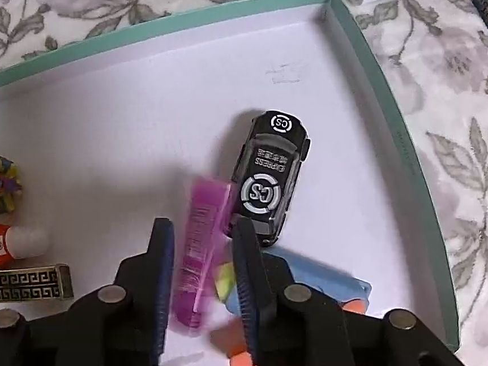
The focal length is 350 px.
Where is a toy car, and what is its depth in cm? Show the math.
Pixel: (272, 172)
Endpoints: (235, 166), (295, 186)
Apparent size = √((295 − 235)² + (186 − 166)²) = 63 px
True size ≈ 3.1 cm
Distance = focal length × true size / apparent size = 350 × 3.1 / 63 = 17.2 cm
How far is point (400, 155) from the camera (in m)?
0.171
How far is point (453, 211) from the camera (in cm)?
17.1
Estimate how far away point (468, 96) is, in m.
0.195
